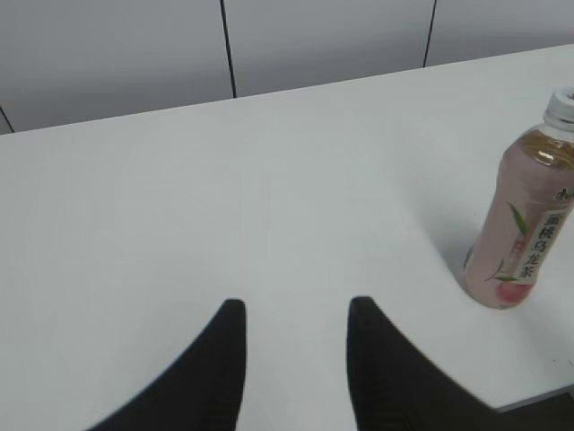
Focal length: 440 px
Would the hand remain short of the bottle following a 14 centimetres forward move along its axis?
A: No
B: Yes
B
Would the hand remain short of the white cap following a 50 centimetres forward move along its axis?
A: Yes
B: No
B
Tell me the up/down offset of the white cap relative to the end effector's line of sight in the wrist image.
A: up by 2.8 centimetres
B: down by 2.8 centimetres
A
